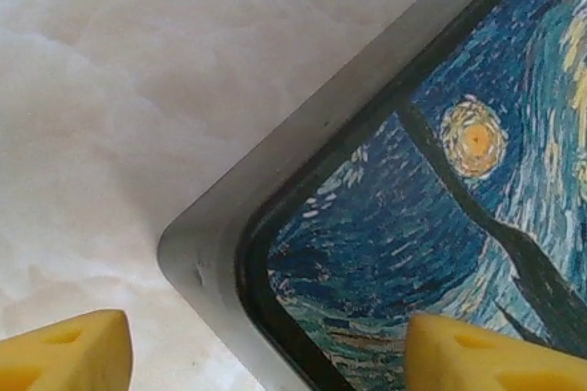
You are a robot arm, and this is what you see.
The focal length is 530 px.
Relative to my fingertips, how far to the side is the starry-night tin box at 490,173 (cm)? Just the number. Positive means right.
+4.7
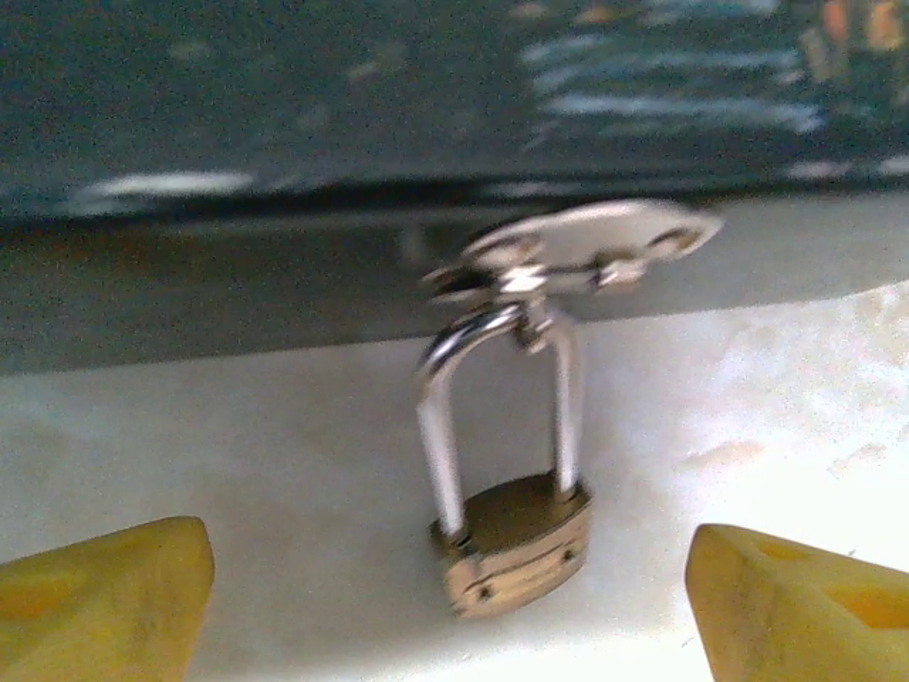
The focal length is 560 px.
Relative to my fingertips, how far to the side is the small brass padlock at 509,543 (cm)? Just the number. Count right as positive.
+1.0
